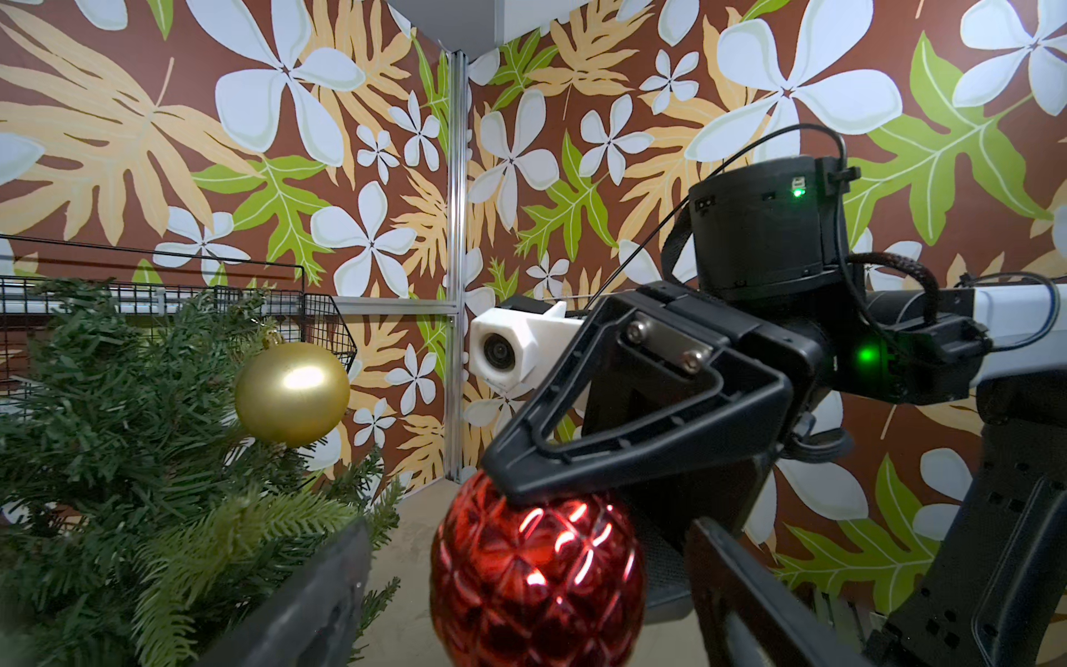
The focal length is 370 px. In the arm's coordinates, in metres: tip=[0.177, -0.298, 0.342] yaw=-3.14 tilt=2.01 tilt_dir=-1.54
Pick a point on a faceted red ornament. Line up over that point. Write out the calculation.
Faceted red ornament: pixel (535, 571)
Going straight down, the gripper lands at: (531, 541)
Offset right in the picture ≈ 0.001 m
Offset up in the picture ≈ -0.015 m
Picture right, in the arm's axes = (cos(yaw), sin(yaw)) = (cos(-3.14), sin(-3.14)) = (-1.000, -0.002)
Picture up, in the arm's axes = (-sin(yaw), cos(yaw)) = (0.002, -1.000)
Move = offset right × picture right + offset up × picture up = 0.001 × (-1.000, -0.002) + (-0.015) × (0.002, -1.000) = (-0.001, 0.015) m
Goal = tip + move = (0.177, -0.298) + (-0.001, 0.015) = (0.176, -0.283) m
Length of the move = √((-0.001)² + 0.015²) = 0.015 m
Lined up to begin with (within 0.02 m)? 0.015 < 0.02, so yes
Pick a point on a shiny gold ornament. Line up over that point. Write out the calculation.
Shiny gold ornament: pixel (290, 394)
Going straight down, the gripper lands at: (531, 541)
Offset right in the picture ≈ -0.131 m
Offset up in the picture ≈ 0.107 m
Picture right, in the arm's axes = (cos(yaw), sin(yaw)) = (cos(-3.14), sin(-3.14)) = (-1.000, -0.002)
Picture up, in the arm's axes = (-sin(yaw), cos(yaw)) = (0.002, -1.000)
Move = offset right × picture right + offset up × picture up = -0.131 × (-1.000, -0.002) + 0.107 × (0.002, -1.000) = (0.131, -0.107) m
Goal = tip + move = (0.177, -0.298) + (0.131, -0.107) = (0.308, -0.405) m
Length of the move = √(0.131² + (-0.107)²) = 0.169 m
Lined up to begin with (within 0.02 m)? 0.169 ≥ 0.02, so no
